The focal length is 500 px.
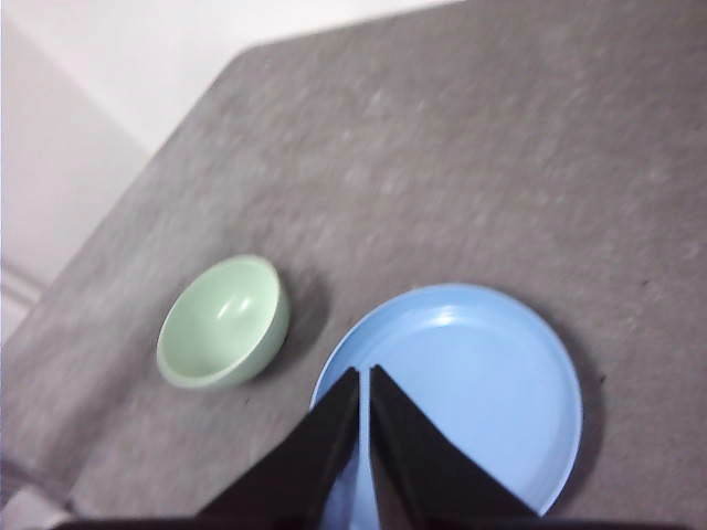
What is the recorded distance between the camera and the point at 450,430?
36.0cm

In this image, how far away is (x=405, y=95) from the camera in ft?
2.062

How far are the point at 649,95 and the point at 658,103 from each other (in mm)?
14

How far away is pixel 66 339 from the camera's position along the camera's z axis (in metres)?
0.649

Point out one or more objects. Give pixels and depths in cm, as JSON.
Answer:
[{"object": "plate", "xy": [464, 387], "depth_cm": 37.4}, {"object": "bowl", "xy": [223, 320], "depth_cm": 53.4}]

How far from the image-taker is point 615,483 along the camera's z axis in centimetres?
30.2

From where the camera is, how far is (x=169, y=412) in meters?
0.496

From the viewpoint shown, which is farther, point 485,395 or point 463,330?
point 463,330

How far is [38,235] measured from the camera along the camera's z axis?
125.2 cm

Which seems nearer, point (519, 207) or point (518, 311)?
point (518, 311)

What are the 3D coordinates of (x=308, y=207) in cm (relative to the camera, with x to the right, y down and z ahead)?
(-6.3, -6.7, 58.6)

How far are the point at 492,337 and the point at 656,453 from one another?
0.129 meters

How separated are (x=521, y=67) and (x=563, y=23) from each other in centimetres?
7.7

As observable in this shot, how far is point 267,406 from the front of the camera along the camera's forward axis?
446 millimetres

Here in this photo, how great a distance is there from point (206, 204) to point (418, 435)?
65.4cm

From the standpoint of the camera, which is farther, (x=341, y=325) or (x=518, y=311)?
(x=341, y=325)

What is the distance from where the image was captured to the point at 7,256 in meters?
1.226

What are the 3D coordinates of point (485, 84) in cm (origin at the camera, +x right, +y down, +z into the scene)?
(14.0, -20.4, 57.0)
